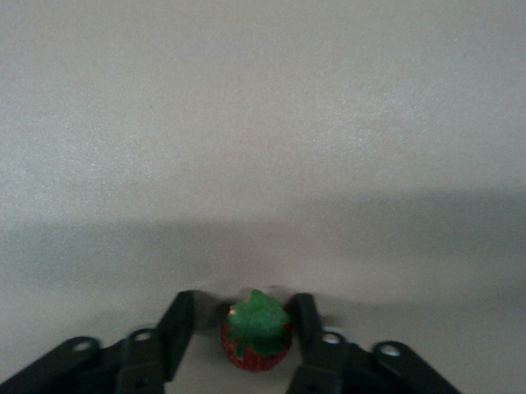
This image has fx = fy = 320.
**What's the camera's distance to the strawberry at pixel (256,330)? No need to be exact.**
13 centimetres

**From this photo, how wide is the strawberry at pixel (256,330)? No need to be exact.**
3 centimetres

